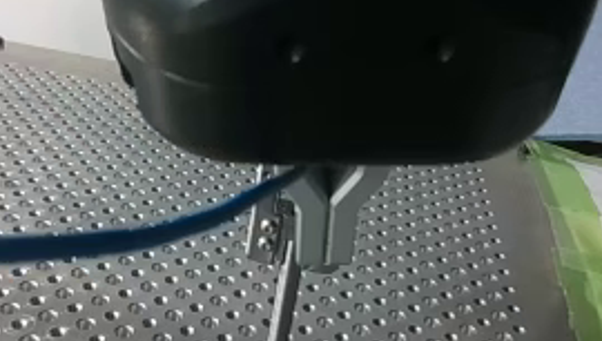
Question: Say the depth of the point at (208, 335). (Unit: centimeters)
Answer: 34.2

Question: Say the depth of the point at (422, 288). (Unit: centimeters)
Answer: 41.0

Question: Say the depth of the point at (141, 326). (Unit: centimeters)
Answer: 34.0

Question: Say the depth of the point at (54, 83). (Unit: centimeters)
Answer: 62.1

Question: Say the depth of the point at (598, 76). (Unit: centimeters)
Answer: 75.9

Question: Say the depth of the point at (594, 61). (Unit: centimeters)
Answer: 78.9

